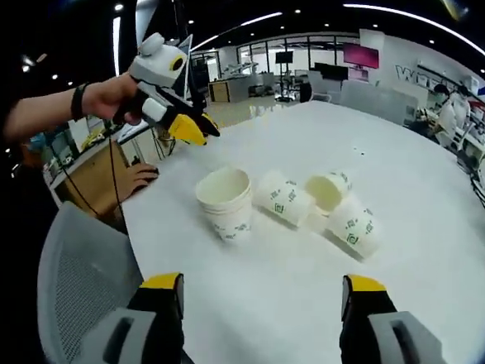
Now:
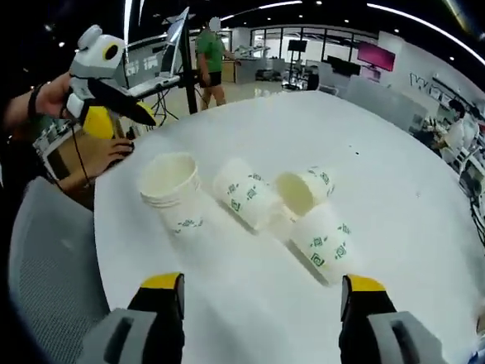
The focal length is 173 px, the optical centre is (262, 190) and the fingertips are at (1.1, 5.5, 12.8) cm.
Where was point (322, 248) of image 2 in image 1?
[355, 228]
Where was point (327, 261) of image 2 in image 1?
[360, 238]
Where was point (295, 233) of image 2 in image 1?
[331, 223]
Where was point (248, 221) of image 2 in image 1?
[290, 219]
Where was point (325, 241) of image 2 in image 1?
[356, 222]
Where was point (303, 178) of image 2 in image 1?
[330, 179]
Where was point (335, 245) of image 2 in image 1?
[364, 224]
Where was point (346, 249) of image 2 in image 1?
[373, 225]
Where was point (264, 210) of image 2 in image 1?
[304, 209]
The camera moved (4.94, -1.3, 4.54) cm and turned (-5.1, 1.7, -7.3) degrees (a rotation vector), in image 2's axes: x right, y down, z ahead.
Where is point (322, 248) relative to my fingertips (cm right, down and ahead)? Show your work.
In image 1: (355, 228)
Lens distortion: too large to triangulate
Estimated depth ≈ 16.7 cm
Right of the camera ≈ 6.4 cm
Down from the camera ≈ 6.2 cm
From the fingertips = (right, down, depth) - fingertips = (6.4, 6.2, 16.7) - (1.1, 5.5, 12.8) = (5.3, 0.7, 3.9) cm
Between the fingers? no
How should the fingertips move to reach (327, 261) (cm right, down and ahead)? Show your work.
In image 1: (360, 238)
Lens distortion: too large to triangulate
Estimated depth ≈ 16.2 cm
Right of the camera ≈ 6.9 cm
Down from the camera ≈ 7.6 cm
From the fingertips = (right, down, depth) - fingertips = (6.9, 7.6, 16.2) - (1.1, 5.5, 12.8) = (5.8, 2.1, 3.4) cm
Between the fingers? no
